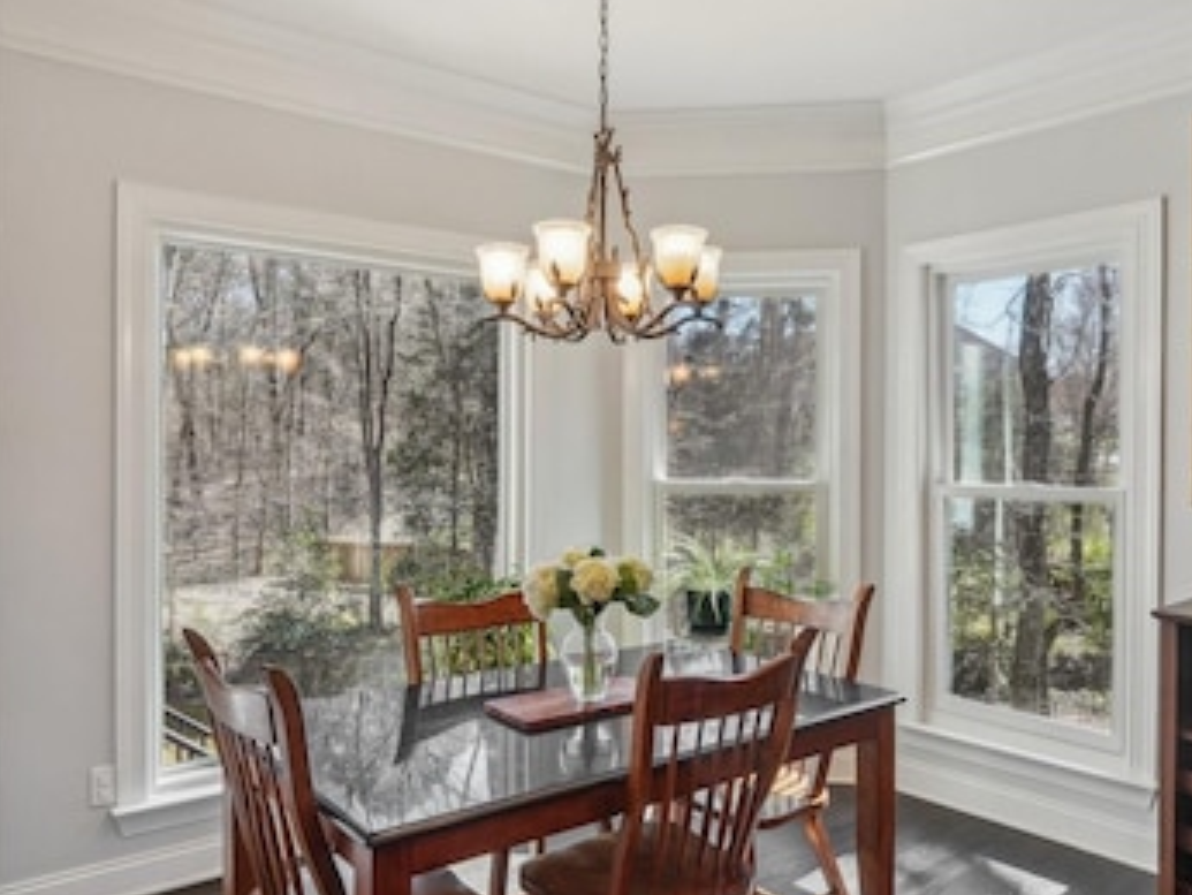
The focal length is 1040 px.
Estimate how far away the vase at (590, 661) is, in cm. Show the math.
Endpoints: (564, 611), (581, 701)
Real size ≈ 22.3 cm
Size in the image = √((581 − 564)² + (701 − 611)²) = 92 px
Depth = focal length × real size ÷ size in the image = 1040 × 22.3 ÷ 92 = 252.1 cm
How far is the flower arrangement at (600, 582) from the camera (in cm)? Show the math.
Endpoints: (523, 594), (653, 578)
Real size ≈ 30.9 cm
Size in the image = √((653 − 523)² + (594 − 578)²) = 131 px
Depth = focal length × real size ÷ size in the image = 1040 × 30.9 ÷ 131 = 245.3 cm
